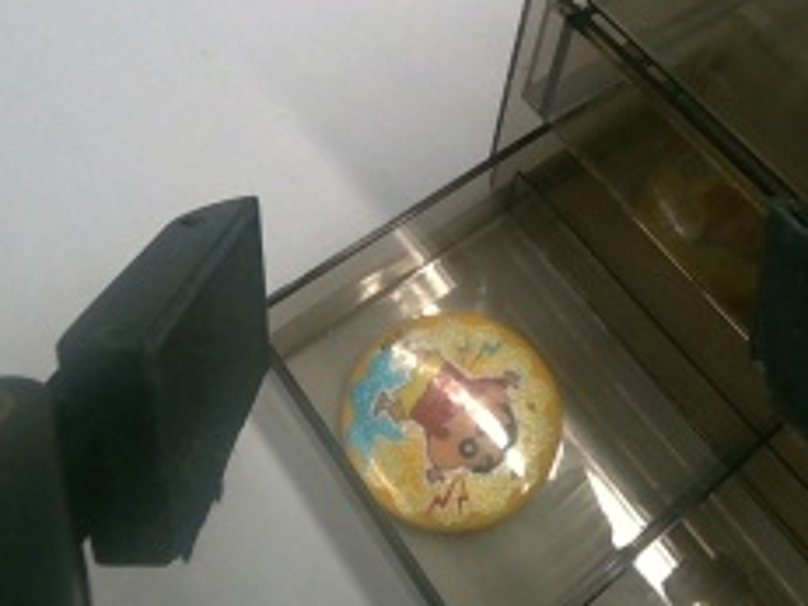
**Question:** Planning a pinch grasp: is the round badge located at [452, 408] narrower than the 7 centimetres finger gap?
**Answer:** Yes.

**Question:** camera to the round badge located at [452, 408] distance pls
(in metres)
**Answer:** 0.150 metres.

